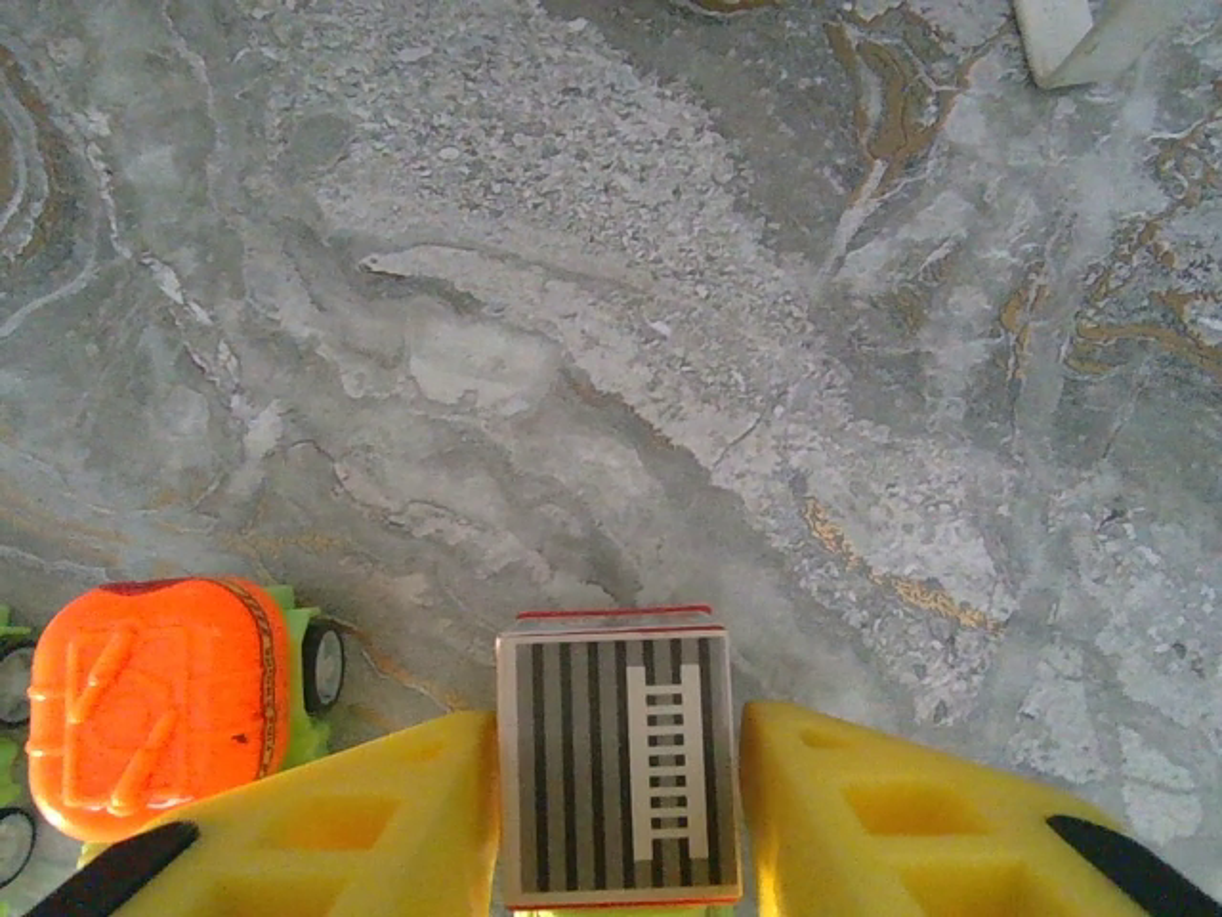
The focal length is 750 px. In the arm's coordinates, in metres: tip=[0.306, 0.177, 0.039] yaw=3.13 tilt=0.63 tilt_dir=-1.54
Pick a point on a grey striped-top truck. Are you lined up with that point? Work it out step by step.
Grey striped-top truck: pixel (615, 774)
Where the gripper would land if lowered vertically: (621, 741)
Gap right in the image: about -0.001 m
Gap up in the image: about -0.002 m
Image right, in the arm's axes = (cos(yaw), sin(yaw)) = (cos(3.13), sin(3.13)) = (-1.000, 0.012)
Image up, in the arm's axes = (-sin(yaw), cos(yaw)) = (-0.012, -1.000)
Move = gap right * image right + gap up * image up = -0.001 * (-1.000, 0.012) + (-0.002) * (-0.012, -1.000) = (0.001, 0.002) m
Target = tip + move = (0.306, 0.177) + (0.001, 0.002) = (0.307, 0.179) m
Length of the move = sqrt(0.001^2 + 0.002^2) = 0.002 m
Lined up (within 0.02 m)? 0.002 < 0.02, so yes
